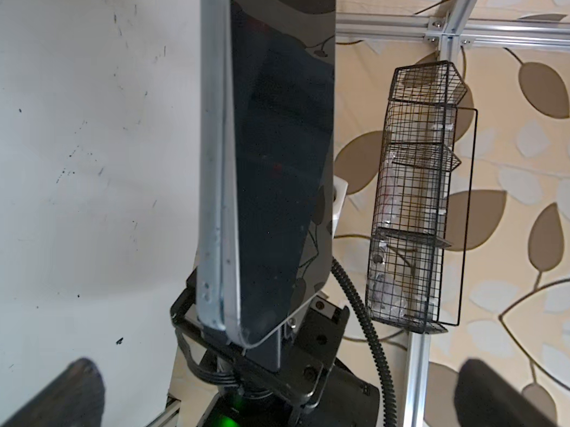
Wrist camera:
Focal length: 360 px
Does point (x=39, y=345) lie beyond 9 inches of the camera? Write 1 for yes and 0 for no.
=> 1
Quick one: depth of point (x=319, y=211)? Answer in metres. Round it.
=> 0.17 metres
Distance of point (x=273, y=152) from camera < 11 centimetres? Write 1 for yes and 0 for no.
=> 0
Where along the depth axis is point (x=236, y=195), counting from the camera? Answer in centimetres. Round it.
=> 12 centimetres
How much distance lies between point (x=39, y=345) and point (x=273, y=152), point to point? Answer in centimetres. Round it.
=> 35 centimetres
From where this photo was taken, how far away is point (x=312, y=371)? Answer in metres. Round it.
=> 0.21 metres
